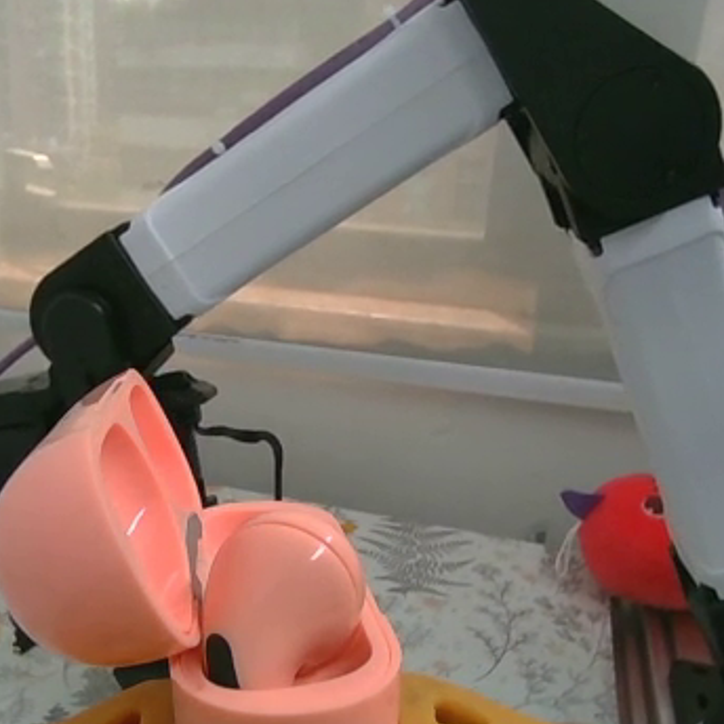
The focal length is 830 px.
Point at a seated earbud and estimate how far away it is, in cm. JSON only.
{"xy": [285, 596], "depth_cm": 7.3}
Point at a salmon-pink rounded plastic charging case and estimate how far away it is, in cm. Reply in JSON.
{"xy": [106, 539], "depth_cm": 6.5}
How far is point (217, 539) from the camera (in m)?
0.082
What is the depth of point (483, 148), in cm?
74.7
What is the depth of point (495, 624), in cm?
60.9
